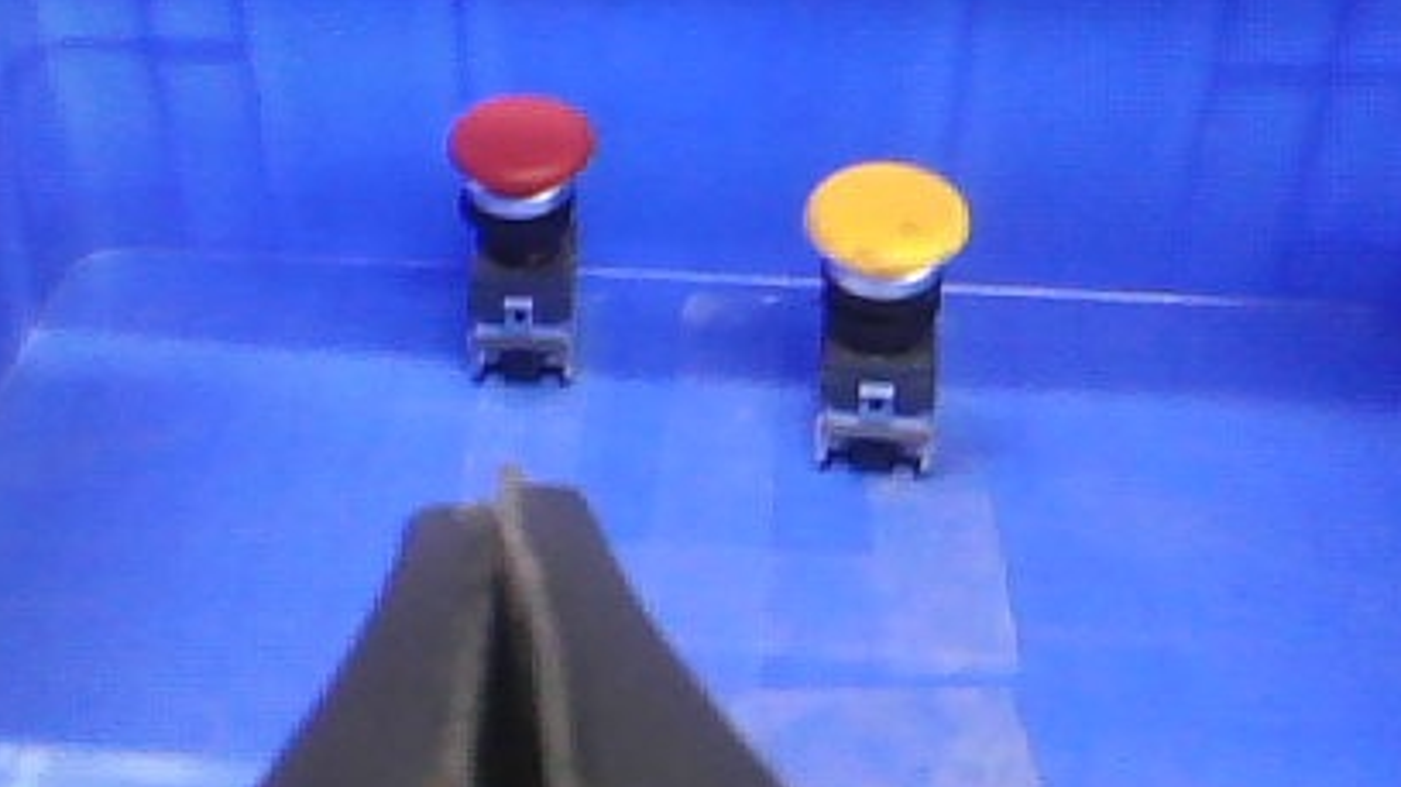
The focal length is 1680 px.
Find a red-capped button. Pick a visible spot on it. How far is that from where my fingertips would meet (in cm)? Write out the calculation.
Where the fingertips would meet: pixel (501, 620), depth: about 11.7 cm
Red-capped button: pixel (520, 146), depth: about 41.8 cm
Ahead = object depth - fingertip depth = 41.8 - 11.7 = 30.1 cm
Right of the fingertips: about 0.6 cm
Down from the fingertips: about -3.6 cm
Total distance = sqrt(ahead^2 + right^2 + down^2) = sqrt(30.1^2 + 0.6^2 + (-3.6)^2) = 30.3 cm
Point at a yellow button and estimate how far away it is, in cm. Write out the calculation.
Location: (884, 218)
Edge pixels: (805, 221), (966, 221)
Apparent size = 966 - 805 = 161 px
Physical size: about 3.6 cm
Distance = focal length * physical size / apparent size = 1680 * 3.6 / 161 = 37.6 cm
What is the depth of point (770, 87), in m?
0.44
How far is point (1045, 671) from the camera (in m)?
0.37
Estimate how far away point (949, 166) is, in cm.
44.7
